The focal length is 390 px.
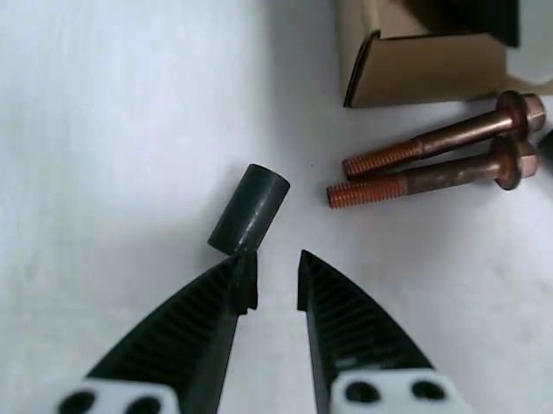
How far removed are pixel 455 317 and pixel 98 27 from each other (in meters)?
0.20

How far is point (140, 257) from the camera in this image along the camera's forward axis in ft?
0.52

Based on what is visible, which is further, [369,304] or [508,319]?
[508,319]

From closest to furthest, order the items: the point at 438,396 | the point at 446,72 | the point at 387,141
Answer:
the point at 438,396 → the point at 446,72 → the point at 387,141

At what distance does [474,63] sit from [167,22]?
0.13 meters

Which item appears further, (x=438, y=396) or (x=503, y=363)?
(x=503, y=363)

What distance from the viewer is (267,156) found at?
163 mm

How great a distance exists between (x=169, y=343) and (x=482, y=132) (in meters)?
0.13

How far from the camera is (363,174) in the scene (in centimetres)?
15.1

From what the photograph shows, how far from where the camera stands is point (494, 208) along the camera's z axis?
156 millimetres

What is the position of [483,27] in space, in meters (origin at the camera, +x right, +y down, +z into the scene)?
(0.059, -0.051, 0.113)

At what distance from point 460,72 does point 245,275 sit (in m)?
0.10

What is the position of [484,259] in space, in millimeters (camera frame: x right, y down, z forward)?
(80, 20, 152)

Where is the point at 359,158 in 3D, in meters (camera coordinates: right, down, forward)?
(0.032, -0.019, 0.151)

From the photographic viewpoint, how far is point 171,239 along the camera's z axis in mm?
159

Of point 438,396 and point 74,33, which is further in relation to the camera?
point 74,33

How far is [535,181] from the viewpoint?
157 mm

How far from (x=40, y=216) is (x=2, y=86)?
6.4 centimetres

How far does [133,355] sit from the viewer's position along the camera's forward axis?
0.280 ft

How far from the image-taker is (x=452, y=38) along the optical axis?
118 mm

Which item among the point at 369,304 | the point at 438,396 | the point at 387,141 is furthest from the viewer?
the point at 387,141

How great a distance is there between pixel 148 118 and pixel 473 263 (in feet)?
0.47

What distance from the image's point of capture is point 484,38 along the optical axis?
11.9cm
